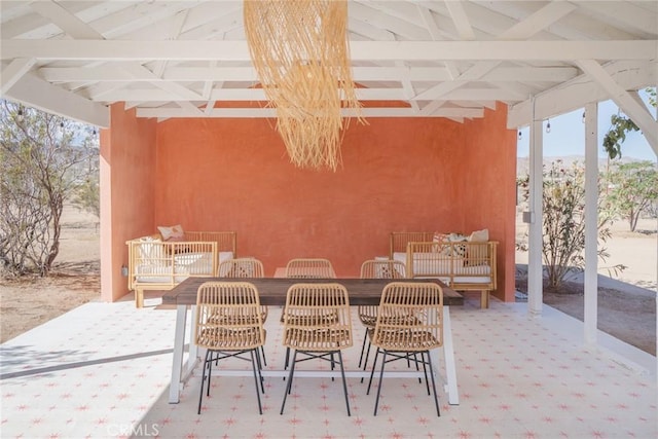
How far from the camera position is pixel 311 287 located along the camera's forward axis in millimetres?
3309

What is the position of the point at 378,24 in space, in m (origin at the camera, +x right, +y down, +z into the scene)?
(0.58, -2.29, 5.81)

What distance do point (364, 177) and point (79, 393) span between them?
20.6 feet

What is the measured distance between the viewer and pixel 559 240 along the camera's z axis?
26.5 feet

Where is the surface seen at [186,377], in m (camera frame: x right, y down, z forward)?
(-1.11, 1.23, 3.86)

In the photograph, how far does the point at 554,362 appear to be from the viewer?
4.63 metres

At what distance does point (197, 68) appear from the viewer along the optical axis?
550cm

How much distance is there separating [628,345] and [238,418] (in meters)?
4.06

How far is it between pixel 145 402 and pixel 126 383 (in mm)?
467

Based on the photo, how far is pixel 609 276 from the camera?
9.12 meters

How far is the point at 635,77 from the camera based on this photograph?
4305 mm

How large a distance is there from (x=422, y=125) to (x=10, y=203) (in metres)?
7.37

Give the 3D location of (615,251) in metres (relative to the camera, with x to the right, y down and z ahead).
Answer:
(6.19, 0.69, 10.73)

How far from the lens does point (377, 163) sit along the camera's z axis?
30.0ft

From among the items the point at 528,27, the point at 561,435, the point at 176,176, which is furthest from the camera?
the point at 176,176

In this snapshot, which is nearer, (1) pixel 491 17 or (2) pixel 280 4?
(2) pixel 280 4

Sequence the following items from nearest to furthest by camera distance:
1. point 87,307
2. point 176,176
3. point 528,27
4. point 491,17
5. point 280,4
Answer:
1. point 280,4
2. point 528,27
3. point 491,17
4. point 87,307
5. point 176,176

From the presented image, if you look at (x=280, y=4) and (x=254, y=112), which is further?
(x=254, y=112)

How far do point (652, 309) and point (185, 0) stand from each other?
23.1 feet

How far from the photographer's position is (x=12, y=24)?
14.0 ft

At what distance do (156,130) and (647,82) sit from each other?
24.7 ft

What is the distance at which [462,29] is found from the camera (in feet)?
12.8

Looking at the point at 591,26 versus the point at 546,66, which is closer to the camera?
the point at 591,26
